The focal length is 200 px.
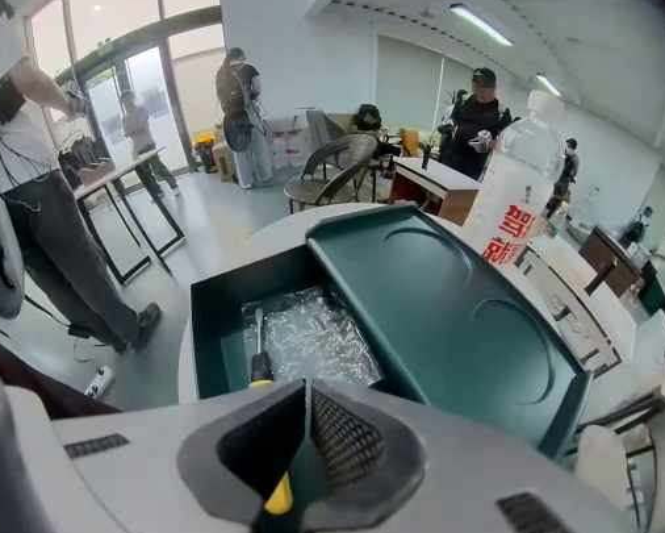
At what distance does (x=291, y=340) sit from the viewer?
172 millimetres

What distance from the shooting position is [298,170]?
2728 mm

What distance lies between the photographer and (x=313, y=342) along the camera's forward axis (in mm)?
170

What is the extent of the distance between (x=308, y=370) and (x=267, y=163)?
2761 millimetres

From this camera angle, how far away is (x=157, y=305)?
91.6 cm

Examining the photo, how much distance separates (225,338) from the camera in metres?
0.169

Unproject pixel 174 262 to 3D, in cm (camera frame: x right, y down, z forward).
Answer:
(-118.2, -5.0, 122.4)

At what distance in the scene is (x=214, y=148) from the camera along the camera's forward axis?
2.210m

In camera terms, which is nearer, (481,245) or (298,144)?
(481,245)

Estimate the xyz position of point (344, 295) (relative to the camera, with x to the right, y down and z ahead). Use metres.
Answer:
(0.009, 0.021, 0.143)

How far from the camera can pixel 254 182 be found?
7.791 ft

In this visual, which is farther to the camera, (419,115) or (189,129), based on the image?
(419,115)

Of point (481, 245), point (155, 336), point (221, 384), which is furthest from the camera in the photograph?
point (155, 336)

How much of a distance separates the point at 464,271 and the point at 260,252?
0.813 ft

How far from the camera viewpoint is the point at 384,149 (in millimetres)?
3118

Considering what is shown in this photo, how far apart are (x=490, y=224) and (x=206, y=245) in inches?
66.41

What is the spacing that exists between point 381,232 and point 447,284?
0.080 meters
